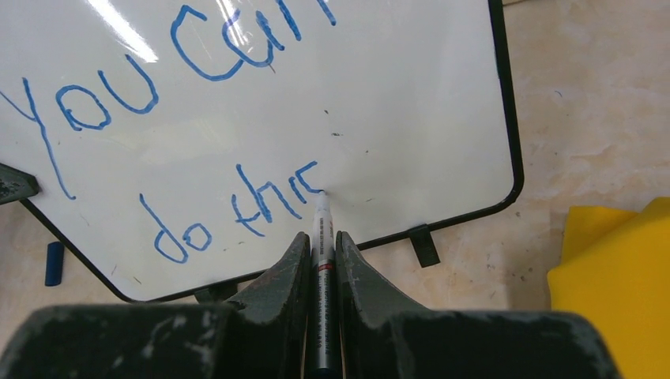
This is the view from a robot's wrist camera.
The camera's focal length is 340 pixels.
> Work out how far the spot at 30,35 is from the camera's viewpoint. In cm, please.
Approximately 16.6 centimeters.
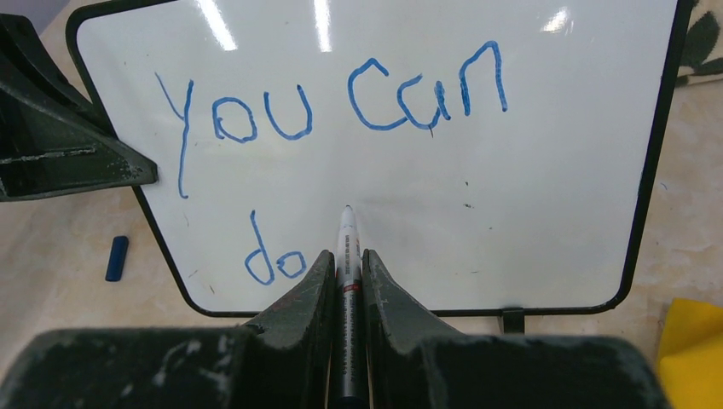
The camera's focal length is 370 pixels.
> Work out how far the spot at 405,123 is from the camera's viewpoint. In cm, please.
Approximately 19.6 centimeters.
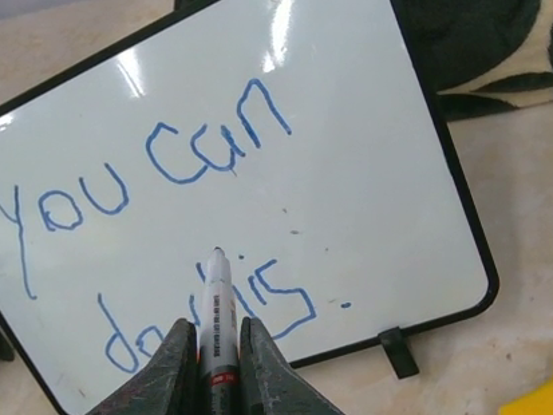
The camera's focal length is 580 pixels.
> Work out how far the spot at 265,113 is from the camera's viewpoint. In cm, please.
Approximately 30.2 centimeters.
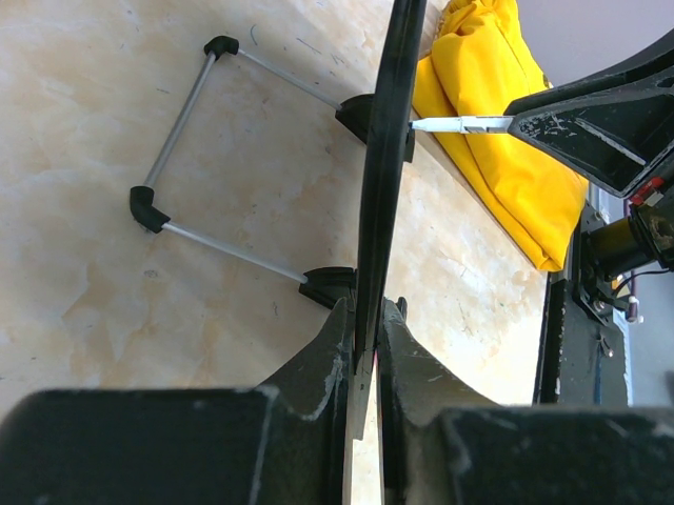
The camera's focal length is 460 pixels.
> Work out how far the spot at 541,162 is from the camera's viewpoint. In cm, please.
Approximately 47.4 centimeters.
